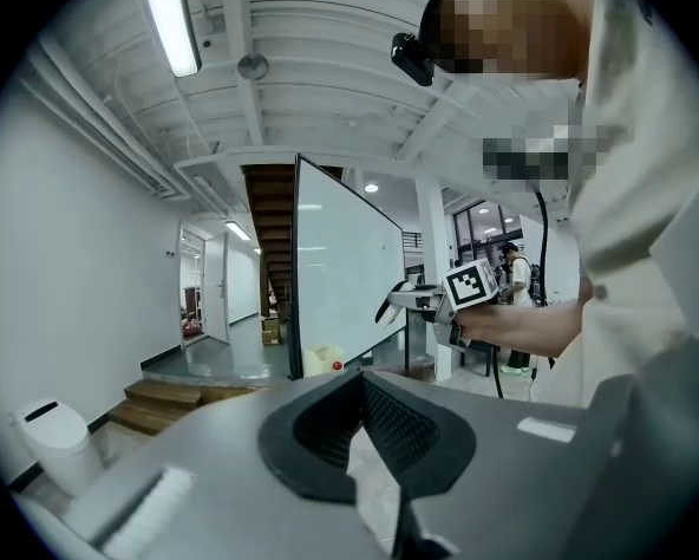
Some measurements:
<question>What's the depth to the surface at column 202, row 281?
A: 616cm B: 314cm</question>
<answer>B</answer>
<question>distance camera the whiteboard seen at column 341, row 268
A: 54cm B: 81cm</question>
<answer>B</answer>
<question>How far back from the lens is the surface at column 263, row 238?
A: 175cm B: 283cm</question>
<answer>B</answer>
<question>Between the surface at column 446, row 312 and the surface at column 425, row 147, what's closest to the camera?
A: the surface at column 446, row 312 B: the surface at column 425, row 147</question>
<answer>A</answer>
